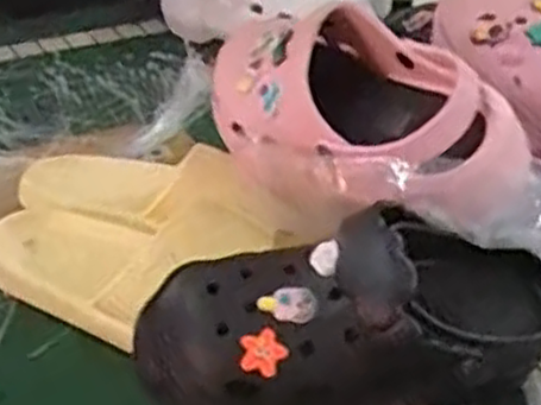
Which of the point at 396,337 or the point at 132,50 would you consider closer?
the point at 396,337

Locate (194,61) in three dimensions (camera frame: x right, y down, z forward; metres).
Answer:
(-0.083, -0.153, 0.975)

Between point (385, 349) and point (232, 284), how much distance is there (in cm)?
9.5

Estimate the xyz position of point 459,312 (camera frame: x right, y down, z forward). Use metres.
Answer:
(0.117, 0.068, 0.551)

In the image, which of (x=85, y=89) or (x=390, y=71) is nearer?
(x=390, y=71)

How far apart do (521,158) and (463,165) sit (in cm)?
4.0

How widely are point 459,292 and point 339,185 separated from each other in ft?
0.325

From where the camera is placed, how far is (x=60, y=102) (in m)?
0.922

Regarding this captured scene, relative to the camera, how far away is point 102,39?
3.512ft

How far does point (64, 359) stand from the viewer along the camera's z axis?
0.588 m

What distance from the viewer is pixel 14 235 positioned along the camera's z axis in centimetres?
68.3

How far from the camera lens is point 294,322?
1.611 ft

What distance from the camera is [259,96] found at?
0.635 m

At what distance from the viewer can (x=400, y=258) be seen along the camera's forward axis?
0.482 metres

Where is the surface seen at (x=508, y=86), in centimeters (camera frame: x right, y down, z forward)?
(16.2, -7.9, 61.4)

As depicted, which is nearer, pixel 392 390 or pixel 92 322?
pixel 392 390

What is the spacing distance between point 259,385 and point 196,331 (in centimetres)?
4.7

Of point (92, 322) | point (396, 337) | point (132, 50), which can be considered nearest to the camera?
point (396, 337)

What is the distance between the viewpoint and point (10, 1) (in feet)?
3.990

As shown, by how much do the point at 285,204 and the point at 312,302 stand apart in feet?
0.448

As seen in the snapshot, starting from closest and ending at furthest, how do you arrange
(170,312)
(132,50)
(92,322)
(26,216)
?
(170,312) → (92,322) → (26,216) → (132,50)

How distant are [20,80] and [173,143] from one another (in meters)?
0.218

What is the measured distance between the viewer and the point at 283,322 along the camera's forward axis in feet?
1.610
